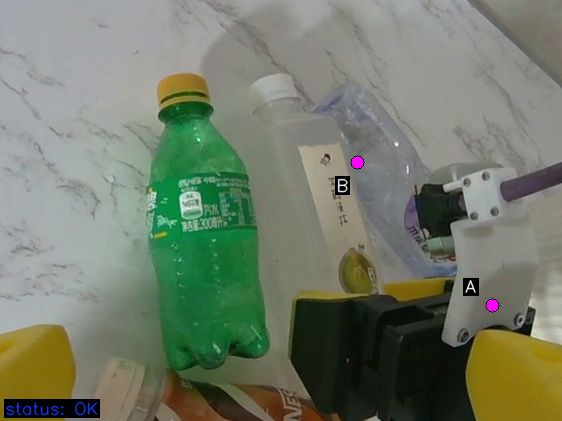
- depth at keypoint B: 370 millimetres
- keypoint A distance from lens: 201 millimetres
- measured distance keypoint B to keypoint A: 188 millimetres
